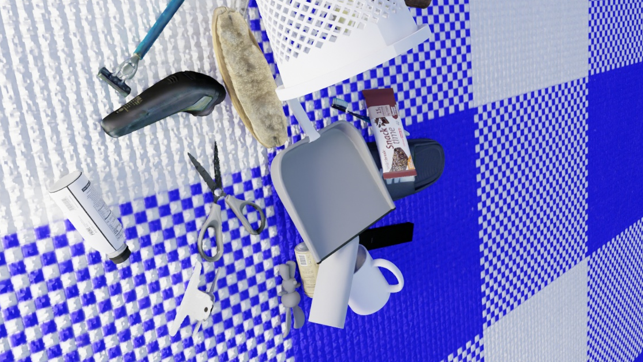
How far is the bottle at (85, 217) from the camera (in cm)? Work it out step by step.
Edges: (62, 176), (124, 261)
True size parallel to the image plane ≈ 11.9 cm
Size in the image = √((124 - 62)² + (261 - 176)²) = 105 px
Focal length ≈ 530 px
Depth = focal length · true size / size in the image = 530 · 11.9 / 105 = 60.1 cm
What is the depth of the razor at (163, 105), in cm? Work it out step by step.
Edges: (101, 122), (226, 91)
True size parallel to the image plane ≈ 15.6 cm
Size in the image = √((226 - 101)² + (122 - 91)²) = 129 px
Depth = focal length · true size / size in the image = 530 · 15.6 / 129 = 64.1 cm
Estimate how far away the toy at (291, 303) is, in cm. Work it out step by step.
Edges: (287, 261), (295, 328)
True size parallel to the image plane ≈ 10.3 cm
Size in the image = √((295 - 287)² + (328 - 261)²) = 67 px
Depth = focal length · true size / size in the image = 530 · 10.3 / 67 = 81.5 cm
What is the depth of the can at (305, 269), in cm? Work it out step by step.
Edges: (299, 243), (312, 297)
True size parallel to the image plane ≈ 8.6 cm
Size in the image = √((312 - 299)² + (297 - 243)²) = 56 px
Depth = focal length · true size / size in the image = 530 · 8.6 / 56 = 81.4 cm
